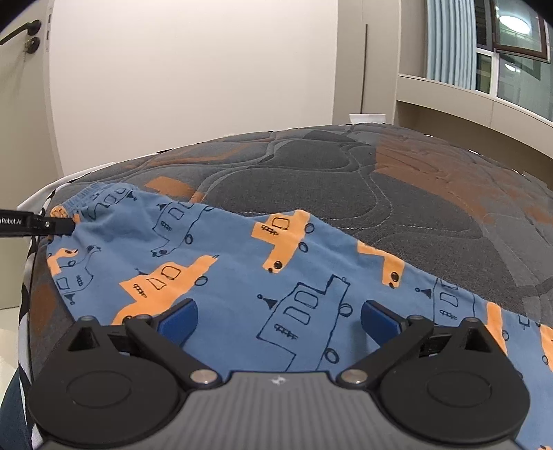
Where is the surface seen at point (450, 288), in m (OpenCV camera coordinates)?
(0.136, 0.039, 0.170)

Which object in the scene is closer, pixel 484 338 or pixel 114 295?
pixel 484 338

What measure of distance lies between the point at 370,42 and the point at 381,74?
0.278 m

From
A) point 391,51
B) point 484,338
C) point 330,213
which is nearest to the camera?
point 484,338

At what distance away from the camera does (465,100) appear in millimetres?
1094

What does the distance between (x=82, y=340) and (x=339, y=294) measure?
157 mm

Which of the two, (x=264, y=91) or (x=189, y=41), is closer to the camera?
(x=189, y=41)

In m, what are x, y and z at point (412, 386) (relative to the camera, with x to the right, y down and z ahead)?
(0.033, 0.036, 0.049)

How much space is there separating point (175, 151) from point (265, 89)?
3.970 feet

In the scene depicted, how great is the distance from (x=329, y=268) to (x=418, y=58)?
2.191m

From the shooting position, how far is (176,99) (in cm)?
116.0

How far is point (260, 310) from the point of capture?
159mm

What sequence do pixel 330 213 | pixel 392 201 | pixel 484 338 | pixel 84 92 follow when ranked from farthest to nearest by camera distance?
pixel 84 92
pixel 392 201
pixel 330 213
pixel 484 338

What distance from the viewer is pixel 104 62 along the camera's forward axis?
0.809 m

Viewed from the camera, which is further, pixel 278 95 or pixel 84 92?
pixel 278 95

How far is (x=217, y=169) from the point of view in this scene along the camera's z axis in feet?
1.334

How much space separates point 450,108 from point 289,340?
1745 mm

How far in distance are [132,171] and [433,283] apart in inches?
19.58

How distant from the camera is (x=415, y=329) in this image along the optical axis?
0.078m

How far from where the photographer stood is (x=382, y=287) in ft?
0.591

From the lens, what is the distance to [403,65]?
1346 millimetres

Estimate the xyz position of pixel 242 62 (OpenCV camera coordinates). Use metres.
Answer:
(-0.220, -1.054, 1.259)

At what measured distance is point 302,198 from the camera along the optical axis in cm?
32.5
